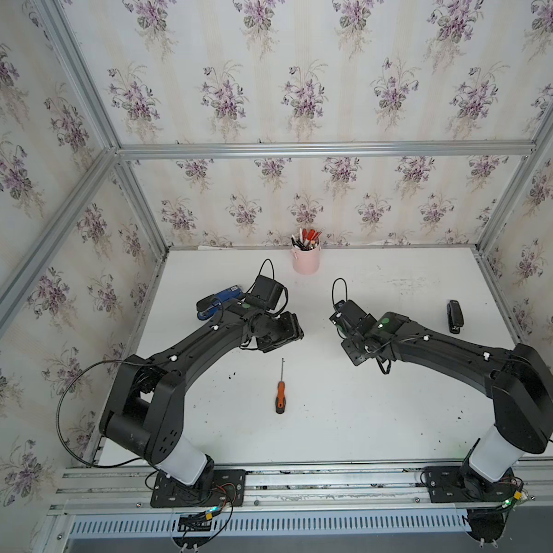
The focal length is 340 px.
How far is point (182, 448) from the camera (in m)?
0.56
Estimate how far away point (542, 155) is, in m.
0.97
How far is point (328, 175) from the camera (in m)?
1.06
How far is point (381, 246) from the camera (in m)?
1.27
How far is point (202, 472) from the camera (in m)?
0.65
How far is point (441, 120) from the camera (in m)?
0.94
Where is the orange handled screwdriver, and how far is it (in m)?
(280, 401), 0.852 m
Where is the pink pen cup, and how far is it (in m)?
(305, 262), 1.140 m
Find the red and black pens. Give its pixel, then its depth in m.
(307, 240), 1.110 m
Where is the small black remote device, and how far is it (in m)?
(455, 312), 1.011 m
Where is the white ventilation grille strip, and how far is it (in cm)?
(406, 524), 71.3 cm
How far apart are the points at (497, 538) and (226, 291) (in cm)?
88.9
